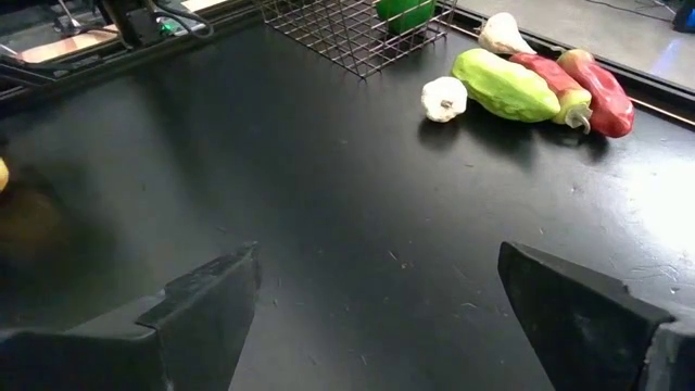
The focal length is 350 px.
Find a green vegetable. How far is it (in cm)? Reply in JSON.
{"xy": [507, 88], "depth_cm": 33.8}
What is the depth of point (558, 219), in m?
0.285
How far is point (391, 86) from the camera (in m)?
0.425
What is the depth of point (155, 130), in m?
0.396
